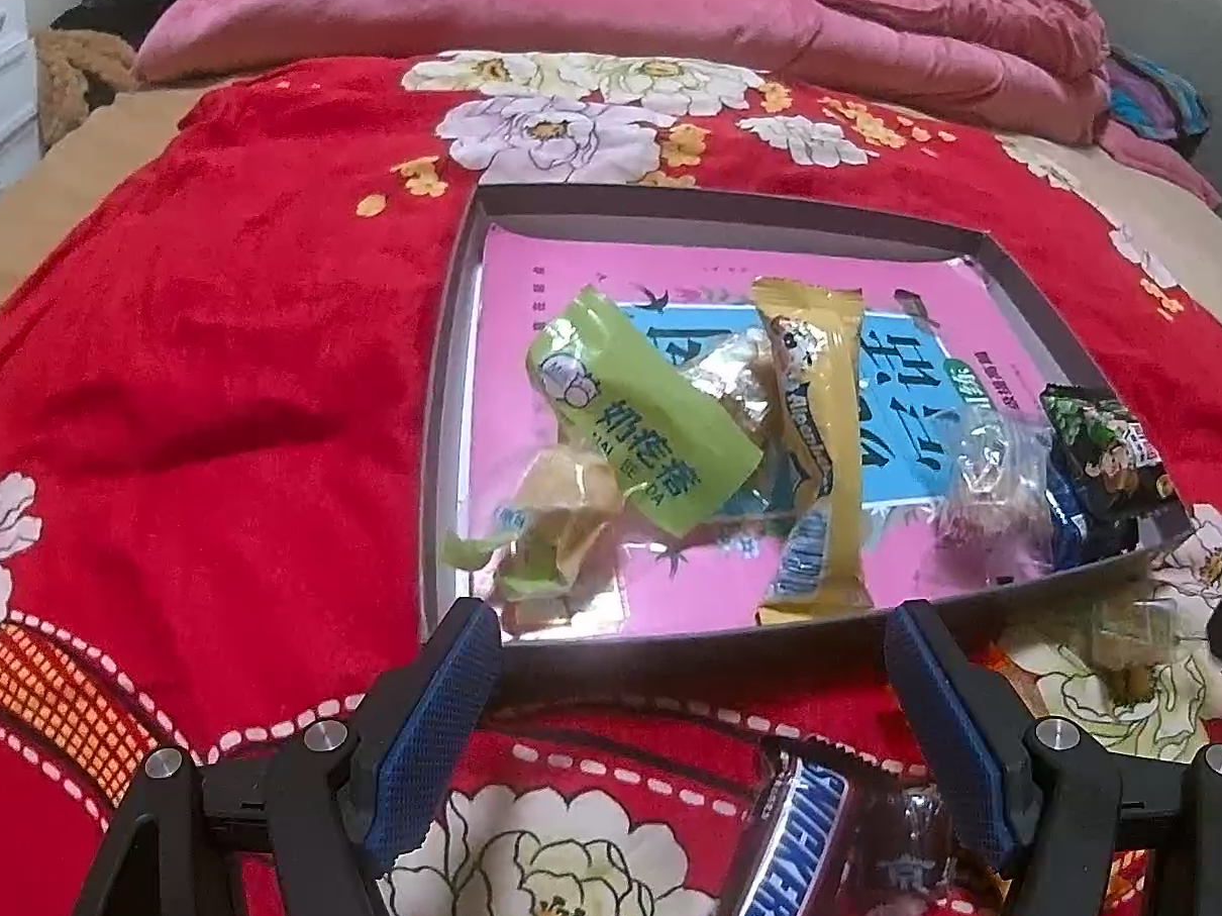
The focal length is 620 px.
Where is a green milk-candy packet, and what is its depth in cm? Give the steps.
Pixel: (669, 440)
Opposite edges: (546, 325), (723, 502)
Apparent size = sqrt((723 - 546)^2 + (502 - 325)^2) = 250 px
Physical size ≈ 7.7 cm
Depth = focal length * physical size / apparent size = 620 * 7.7 / 250 = 19.1 cm
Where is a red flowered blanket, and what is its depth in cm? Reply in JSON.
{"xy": [164, 477], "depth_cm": 17.5}
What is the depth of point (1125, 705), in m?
0.184
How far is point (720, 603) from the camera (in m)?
0.189
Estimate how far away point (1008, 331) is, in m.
0.322
